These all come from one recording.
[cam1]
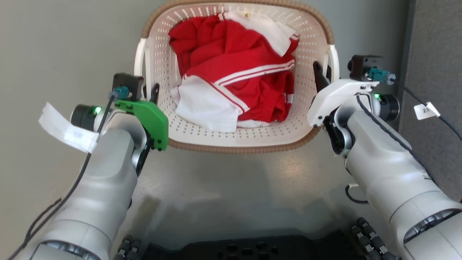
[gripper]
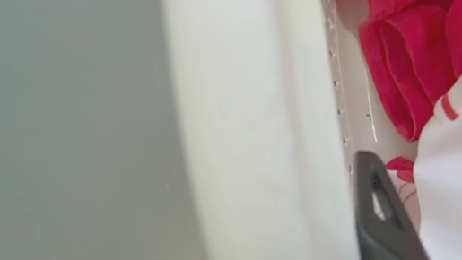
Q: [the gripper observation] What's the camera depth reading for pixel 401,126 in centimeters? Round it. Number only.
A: 16
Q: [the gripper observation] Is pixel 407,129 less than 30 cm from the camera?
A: Yes.
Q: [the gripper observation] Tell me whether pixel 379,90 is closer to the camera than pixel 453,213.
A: No.
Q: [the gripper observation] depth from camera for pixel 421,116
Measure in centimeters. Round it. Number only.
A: 15
